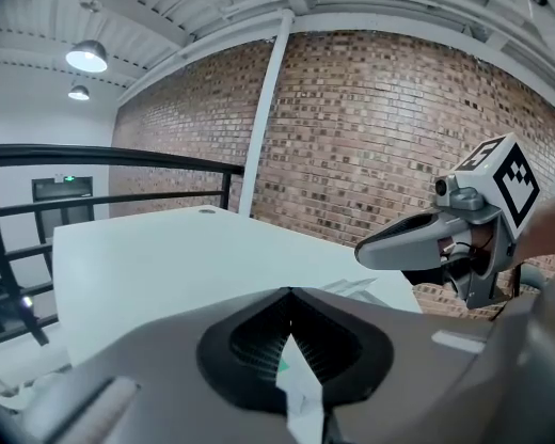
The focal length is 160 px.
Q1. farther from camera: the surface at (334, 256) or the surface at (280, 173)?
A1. the surface at (280, 173)

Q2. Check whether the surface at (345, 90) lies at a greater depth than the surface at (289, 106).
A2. no

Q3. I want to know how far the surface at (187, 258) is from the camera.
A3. 31.0 centimetres

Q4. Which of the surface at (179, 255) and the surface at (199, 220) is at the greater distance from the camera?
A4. the surface at (199, 220)

